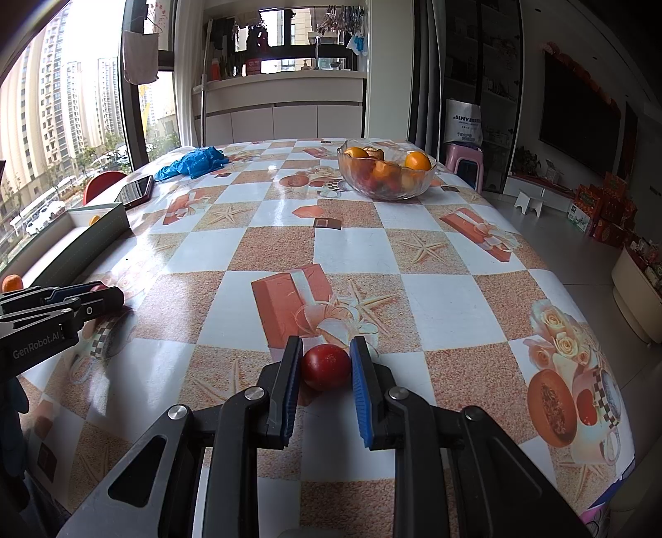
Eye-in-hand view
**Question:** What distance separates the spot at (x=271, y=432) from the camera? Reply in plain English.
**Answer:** In this image, the depth of the spot at (x=271, y=432) is roughly 6 centimeters.

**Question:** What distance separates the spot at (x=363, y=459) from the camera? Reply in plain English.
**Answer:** In this image, the depth of the spot at (x=363, y=459) is roughly 9 centimeters.

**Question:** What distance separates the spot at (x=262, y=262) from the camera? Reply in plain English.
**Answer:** In this image, the depth of the spot at (x=262, y=262) is roughly 19 centimeters.

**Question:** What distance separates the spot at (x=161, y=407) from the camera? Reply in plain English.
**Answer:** In this image, the depth of the spot at (x=161, y=407) is roughly 10 centimeters.

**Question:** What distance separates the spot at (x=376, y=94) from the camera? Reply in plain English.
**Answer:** In this image, the depth of the spot at (x=376, y=94) is roughly 118 centimeters.

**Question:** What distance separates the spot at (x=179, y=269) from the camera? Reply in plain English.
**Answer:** In this image, the depth of the spot at (x=179, y=269) is roughly 18 centimeters.

